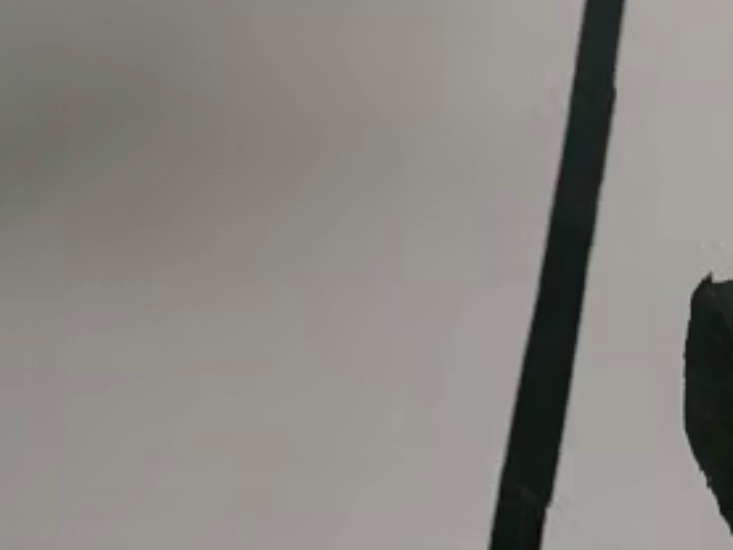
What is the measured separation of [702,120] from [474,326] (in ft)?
0.474

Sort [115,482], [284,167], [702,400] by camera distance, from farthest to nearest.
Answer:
1. [284,167]
2. [115,482]
3. [702,400]

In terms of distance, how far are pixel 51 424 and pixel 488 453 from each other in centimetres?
14.8

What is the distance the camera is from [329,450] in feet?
1.170

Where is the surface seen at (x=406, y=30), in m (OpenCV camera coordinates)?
(0.017, -0.101, 0.426)

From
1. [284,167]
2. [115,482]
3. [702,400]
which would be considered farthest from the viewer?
[284,167]

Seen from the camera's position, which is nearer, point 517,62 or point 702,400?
point 702,400

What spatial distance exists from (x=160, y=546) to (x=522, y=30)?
252 mm

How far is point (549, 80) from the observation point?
430mm

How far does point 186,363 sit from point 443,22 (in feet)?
0.589

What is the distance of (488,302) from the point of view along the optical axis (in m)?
0.388

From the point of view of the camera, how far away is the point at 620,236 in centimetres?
40.9

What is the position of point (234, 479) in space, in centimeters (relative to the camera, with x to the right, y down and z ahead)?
(-4.3, 6.7, 34.8)

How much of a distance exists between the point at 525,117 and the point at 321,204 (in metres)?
0.095

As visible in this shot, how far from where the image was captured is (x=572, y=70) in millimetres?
435

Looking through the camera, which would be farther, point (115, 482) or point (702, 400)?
point (115, 482)

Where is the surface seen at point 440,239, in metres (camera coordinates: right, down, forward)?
(0.028, -0.014, 0.393)

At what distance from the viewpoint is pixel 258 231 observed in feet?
1.251

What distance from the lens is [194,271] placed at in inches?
14.62

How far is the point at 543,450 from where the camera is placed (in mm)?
371

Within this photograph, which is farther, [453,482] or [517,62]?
[517,62]

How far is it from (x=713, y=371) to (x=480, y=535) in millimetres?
260

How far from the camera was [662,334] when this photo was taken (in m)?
0.397
